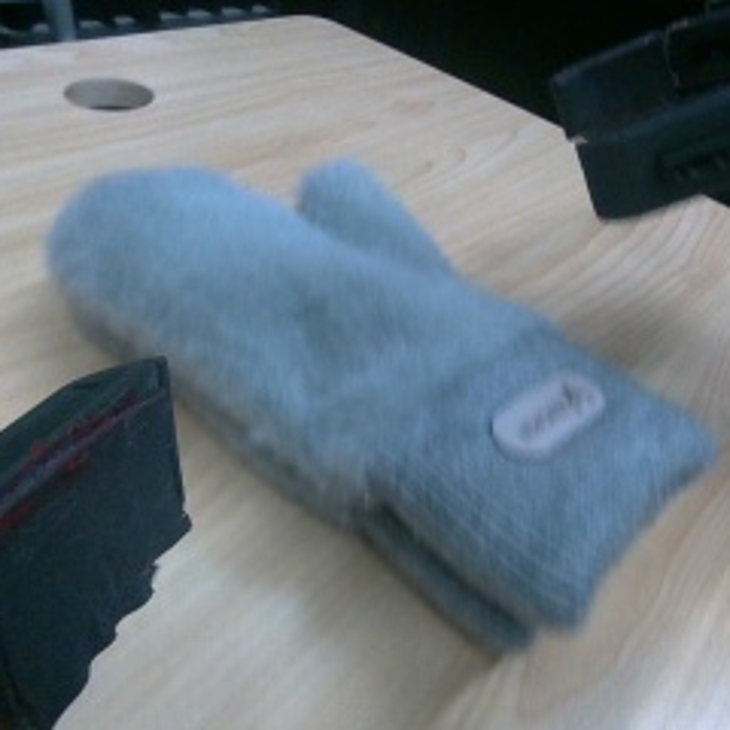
Prompt: In the real world, how wide is the small pale label at <549, 415>?
Response: 0.7 in

